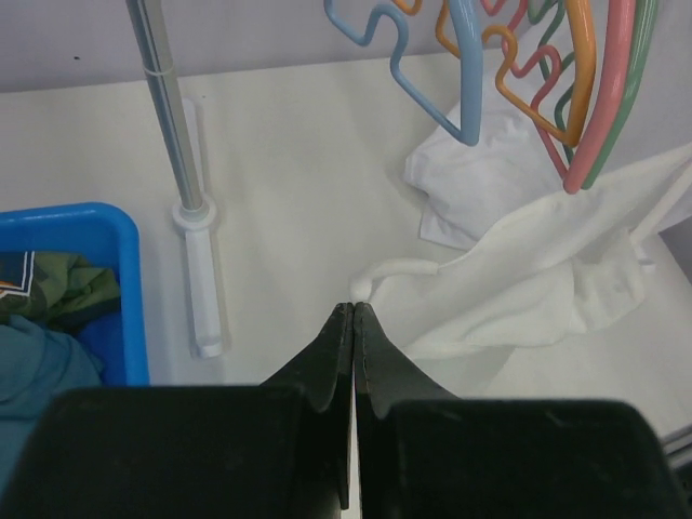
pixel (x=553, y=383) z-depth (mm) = 559
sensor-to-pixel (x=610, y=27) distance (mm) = 187
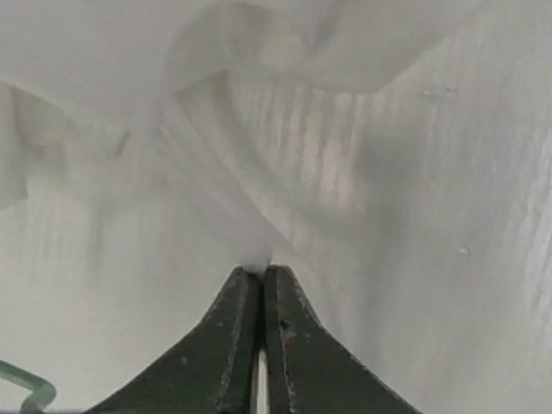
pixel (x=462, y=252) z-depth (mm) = 203
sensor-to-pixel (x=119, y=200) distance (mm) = 227
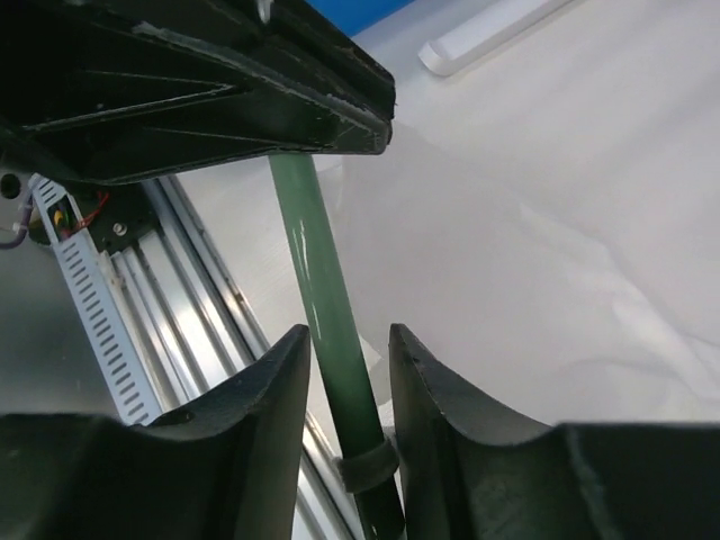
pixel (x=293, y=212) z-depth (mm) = 114
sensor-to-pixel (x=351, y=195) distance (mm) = 412
